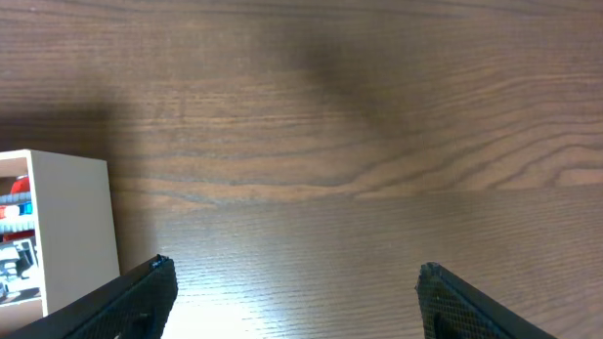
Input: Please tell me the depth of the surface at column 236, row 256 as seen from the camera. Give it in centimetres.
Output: 30.8 cm
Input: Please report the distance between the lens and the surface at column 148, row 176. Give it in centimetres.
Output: 30.3 cm
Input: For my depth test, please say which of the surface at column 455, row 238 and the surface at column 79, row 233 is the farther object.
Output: the surface at column 455, row 238
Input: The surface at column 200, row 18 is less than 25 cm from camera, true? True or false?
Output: false
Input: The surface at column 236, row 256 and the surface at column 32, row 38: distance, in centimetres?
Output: 29.1 cm
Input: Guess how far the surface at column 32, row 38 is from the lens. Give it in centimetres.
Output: 29.9 cm
